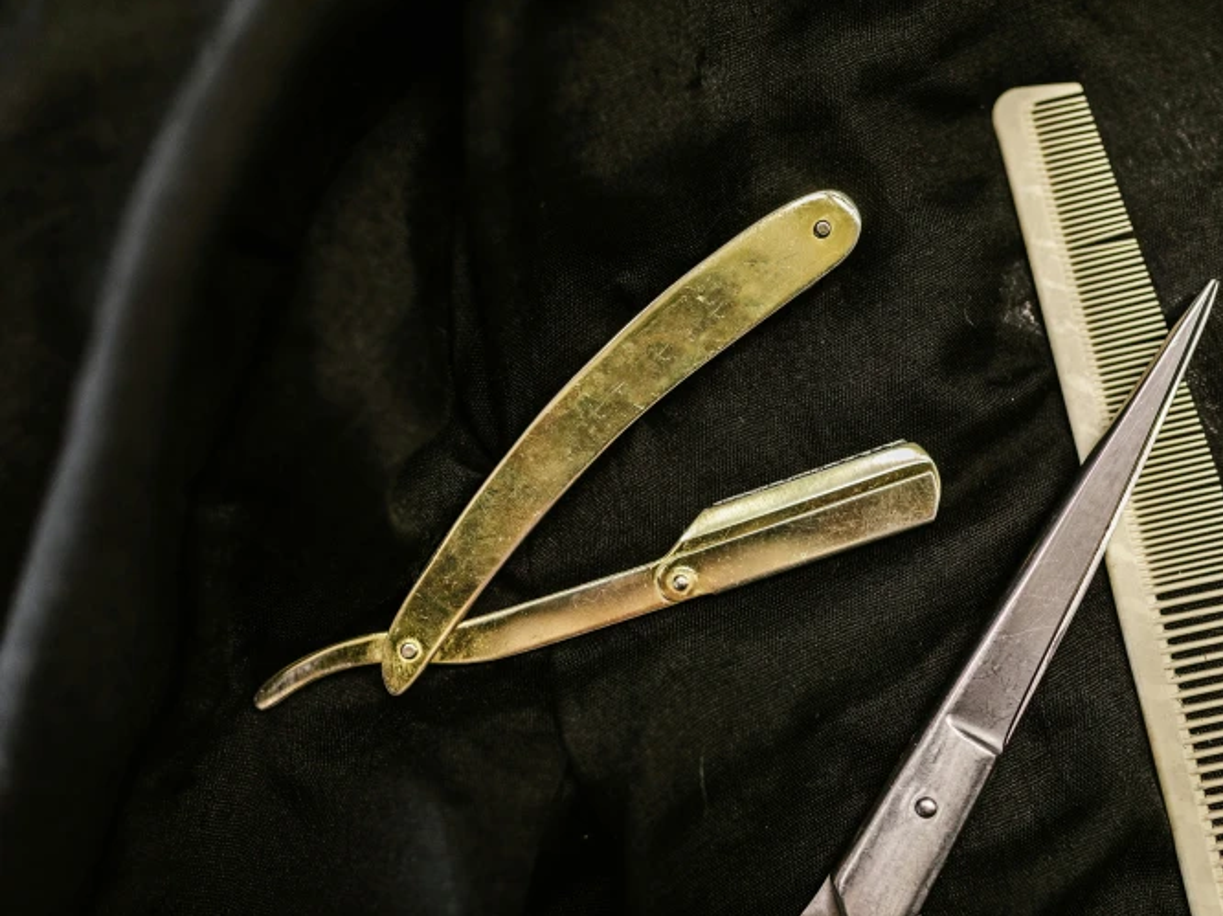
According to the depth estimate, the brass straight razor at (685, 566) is four hundred three millimetres from the camera.
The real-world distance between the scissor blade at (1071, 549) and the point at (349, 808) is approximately one hundred fifty-seven millimetres.
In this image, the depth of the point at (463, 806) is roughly four hundred fifteen millimetres.
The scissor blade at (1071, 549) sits three hundred ninety-five millimetres from the camera.
